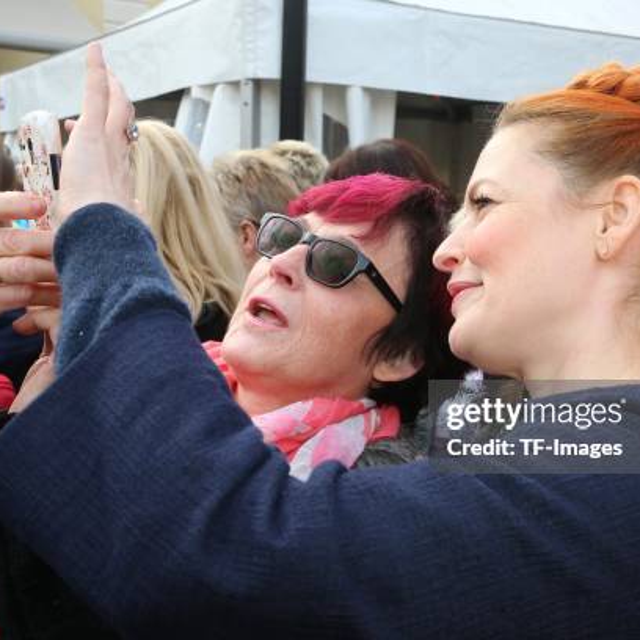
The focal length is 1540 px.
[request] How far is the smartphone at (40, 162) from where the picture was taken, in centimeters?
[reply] 130.7 centimeters
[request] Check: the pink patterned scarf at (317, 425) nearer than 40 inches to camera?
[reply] No
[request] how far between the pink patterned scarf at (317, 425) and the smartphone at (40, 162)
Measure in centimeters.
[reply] 41.5 centimeters
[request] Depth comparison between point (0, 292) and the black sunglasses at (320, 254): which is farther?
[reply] The black sunglasses at (320, 254)
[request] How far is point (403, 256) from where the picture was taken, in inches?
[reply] 63.8 inches
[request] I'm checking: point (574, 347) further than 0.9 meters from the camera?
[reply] Yes
